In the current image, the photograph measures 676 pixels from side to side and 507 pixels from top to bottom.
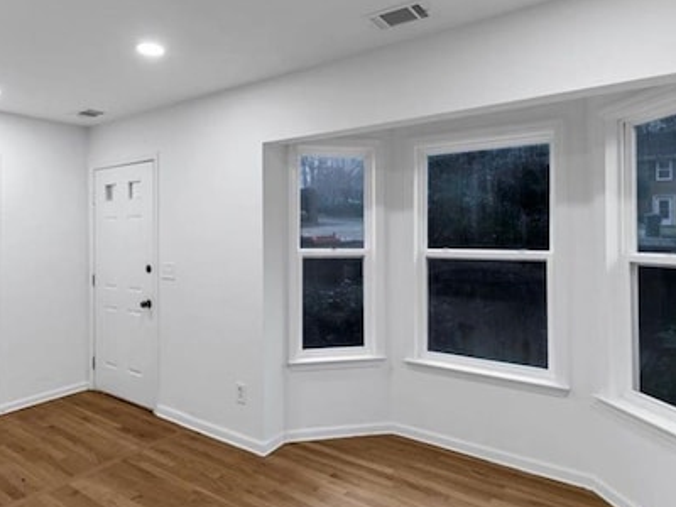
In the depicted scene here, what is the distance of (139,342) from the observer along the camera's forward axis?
13.7 feet

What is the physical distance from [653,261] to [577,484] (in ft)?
4.44

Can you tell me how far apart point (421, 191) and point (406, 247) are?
1.34ft

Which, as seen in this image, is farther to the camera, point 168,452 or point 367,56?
point 168,452

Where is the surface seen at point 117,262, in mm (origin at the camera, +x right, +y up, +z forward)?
(-2020, -79, 4321)

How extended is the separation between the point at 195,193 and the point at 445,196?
73.8 inches

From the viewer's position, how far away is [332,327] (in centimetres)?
363

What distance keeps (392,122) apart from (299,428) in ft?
7.27

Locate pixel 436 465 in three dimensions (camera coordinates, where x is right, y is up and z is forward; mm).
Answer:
(599, -1304, 3177)

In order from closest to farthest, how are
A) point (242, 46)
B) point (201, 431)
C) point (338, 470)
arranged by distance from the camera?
1. point (242, 46)
2. point (338, 470)
3. point (201, 431)

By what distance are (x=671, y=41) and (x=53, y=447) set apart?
13.8 feet

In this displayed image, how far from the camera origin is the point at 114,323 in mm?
4389

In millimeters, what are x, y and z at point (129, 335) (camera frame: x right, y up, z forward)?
(-1865, -721, 4268)

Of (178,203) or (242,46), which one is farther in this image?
(178,203)

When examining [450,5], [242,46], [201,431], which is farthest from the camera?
[201,431]

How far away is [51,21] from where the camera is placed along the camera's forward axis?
2192 mm

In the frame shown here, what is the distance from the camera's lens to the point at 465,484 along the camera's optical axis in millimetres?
2964

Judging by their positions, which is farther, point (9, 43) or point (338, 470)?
point (338, 470)

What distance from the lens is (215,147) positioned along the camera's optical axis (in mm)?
3524

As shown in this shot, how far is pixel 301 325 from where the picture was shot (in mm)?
3602

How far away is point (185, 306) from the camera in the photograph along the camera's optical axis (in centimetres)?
380

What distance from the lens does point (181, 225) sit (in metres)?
3.79

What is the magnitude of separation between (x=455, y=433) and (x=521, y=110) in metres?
2.13
